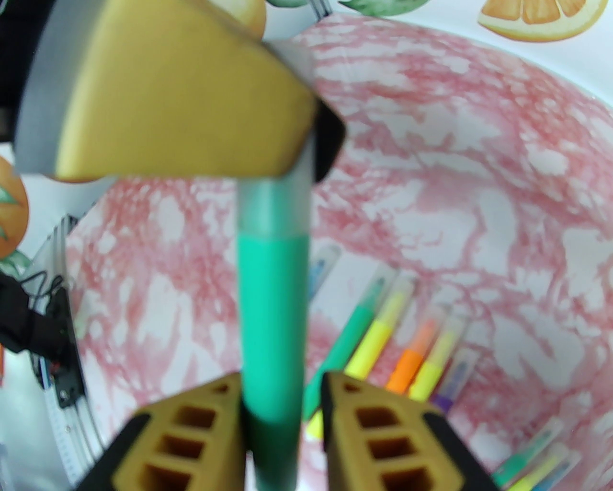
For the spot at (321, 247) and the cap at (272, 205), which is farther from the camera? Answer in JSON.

{"value": "spot at (321, 247)"}

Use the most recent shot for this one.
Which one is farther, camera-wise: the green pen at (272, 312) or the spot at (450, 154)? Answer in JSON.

{"value": "spot at (450, 154)"}

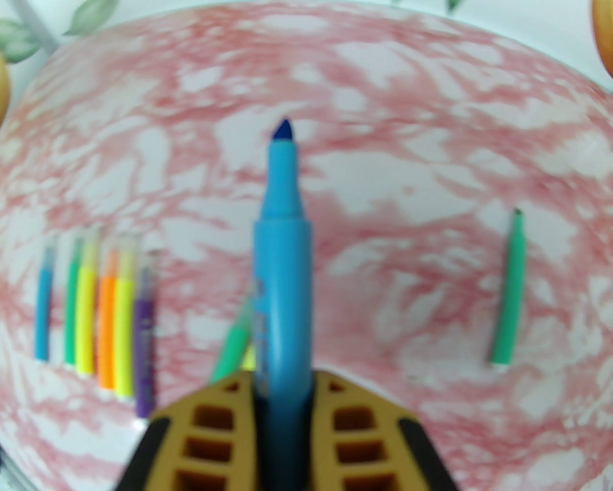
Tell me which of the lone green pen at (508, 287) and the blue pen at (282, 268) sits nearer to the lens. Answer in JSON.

{"value": "blue pen"}

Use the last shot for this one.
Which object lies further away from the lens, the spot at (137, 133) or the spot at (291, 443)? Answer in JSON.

{"value": "spot at (137, 133)"}

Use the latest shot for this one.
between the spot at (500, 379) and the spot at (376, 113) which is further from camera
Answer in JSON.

{"value": "spot at (376, 113)"}

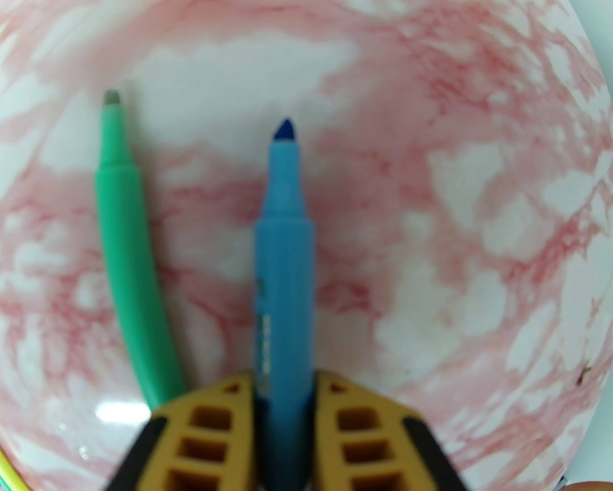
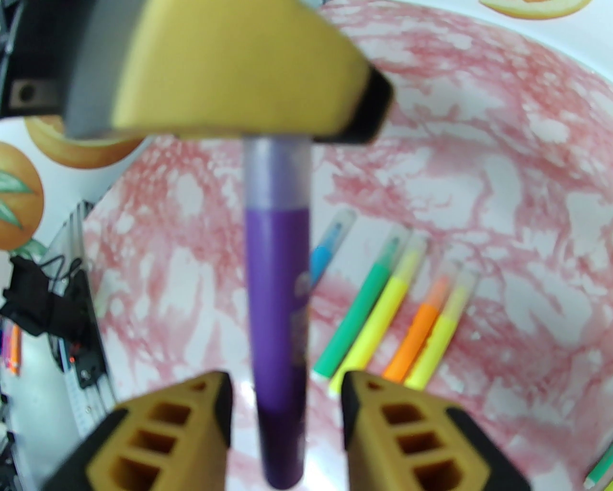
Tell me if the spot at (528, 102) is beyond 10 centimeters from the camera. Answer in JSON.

{"value": true}

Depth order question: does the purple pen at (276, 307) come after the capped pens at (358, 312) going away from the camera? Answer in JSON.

{"value": false}

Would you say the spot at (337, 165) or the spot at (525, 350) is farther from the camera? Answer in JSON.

{"value": "spot at (337, 165)"}

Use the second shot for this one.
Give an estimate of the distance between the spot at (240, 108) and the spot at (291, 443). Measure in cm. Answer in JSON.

{"value_cm": 27.2}

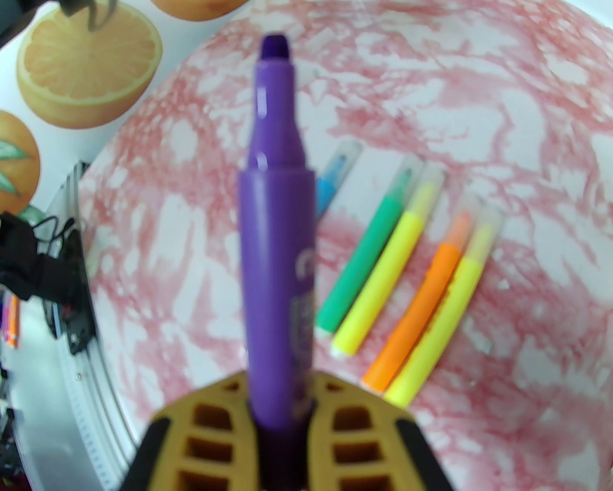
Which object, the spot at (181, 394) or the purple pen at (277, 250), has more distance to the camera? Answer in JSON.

{"value": "spot at (181, 394)"}

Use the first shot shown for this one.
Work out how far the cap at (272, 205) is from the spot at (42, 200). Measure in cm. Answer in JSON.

{"value_cm": 67.8}

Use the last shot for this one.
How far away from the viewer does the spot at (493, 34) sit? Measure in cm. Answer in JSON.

{"value_cm": 21.1}

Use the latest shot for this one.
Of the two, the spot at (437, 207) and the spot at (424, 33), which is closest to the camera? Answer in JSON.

{"value": "spot at (437, 207)"}

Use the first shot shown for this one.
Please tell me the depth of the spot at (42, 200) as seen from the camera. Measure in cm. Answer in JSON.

{"value_cm": 50.4}

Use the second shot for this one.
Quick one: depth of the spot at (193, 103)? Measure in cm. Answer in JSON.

{"value_cm": 29.2}

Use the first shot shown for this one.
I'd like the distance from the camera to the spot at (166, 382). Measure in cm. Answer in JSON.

{"value_cm": 25.9}

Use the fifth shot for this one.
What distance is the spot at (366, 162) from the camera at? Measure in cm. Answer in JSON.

{"value_cm": 22.8}

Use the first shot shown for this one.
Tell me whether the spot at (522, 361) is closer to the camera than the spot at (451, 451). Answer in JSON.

{"value": false}

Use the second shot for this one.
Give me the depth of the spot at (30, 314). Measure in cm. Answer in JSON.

{"value_cm": 24.2}

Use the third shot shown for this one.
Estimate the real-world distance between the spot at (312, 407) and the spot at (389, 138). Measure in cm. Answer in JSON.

{"value_cm": 8.1}

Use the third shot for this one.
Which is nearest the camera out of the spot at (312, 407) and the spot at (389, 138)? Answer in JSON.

{"value": "spot at (312, 407)"}

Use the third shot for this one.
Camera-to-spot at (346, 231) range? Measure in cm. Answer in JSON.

{"value_cm": 9.4}

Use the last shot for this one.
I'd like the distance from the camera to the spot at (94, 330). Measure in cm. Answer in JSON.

{"value_cm": 31.2}

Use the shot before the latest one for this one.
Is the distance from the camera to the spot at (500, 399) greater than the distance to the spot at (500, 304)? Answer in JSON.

{"value": false}

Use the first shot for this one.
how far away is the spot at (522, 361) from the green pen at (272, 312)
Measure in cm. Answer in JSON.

{"value_cm": 20.4}

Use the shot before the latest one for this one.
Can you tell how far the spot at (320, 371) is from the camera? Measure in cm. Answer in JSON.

{"value_cm": 21.0}

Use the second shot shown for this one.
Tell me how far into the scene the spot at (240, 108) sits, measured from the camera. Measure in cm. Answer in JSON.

{"value_cm": 27.8}

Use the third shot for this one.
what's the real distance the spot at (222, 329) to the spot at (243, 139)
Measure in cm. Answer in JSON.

{"value_cm": 5.7}

